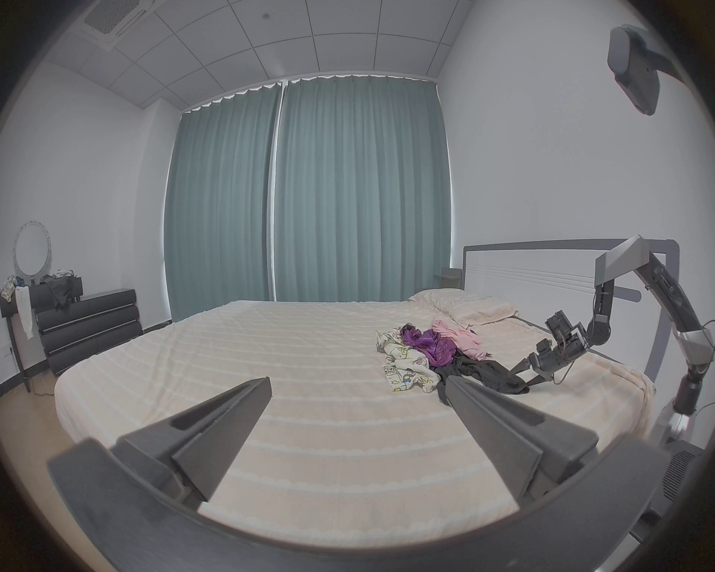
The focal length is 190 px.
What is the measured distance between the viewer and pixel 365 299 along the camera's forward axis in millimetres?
1884

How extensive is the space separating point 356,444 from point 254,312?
115.1 cm

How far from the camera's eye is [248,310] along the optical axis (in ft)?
4.110

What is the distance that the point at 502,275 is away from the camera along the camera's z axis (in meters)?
1.039

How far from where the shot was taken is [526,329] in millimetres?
771

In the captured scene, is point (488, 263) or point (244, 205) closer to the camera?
point (488, 263)

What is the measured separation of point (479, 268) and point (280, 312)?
57.25 inches

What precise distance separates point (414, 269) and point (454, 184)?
3.082ft

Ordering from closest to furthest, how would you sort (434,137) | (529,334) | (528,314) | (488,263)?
(529,334) → (528,314) → (488,263) → (434,137)

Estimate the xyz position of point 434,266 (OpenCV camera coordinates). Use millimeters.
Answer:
(789, -201, 1882)

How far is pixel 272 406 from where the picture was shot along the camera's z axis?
1.316 ft

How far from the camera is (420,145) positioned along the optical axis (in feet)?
5.443

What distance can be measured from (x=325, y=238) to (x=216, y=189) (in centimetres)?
139.2

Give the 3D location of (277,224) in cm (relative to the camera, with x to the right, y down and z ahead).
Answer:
(-78.5, -60.0, 176.8)

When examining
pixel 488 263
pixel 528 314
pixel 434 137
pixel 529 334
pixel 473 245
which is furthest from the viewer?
pixel 434 137

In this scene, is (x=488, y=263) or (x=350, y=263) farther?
(x=350, y=263)

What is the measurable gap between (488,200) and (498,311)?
2.681 feet

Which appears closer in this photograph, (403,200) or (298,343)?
(298,343)

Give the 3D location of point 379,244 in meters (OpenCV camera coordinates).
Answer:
(0.210, -0.390, 1.813)

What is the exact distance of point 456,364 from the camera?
53.5cm

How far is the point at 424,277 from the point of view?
1.914 meters

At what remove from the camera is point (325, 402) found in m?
0.436

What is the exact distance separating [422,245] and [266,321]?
155.1 centimetres
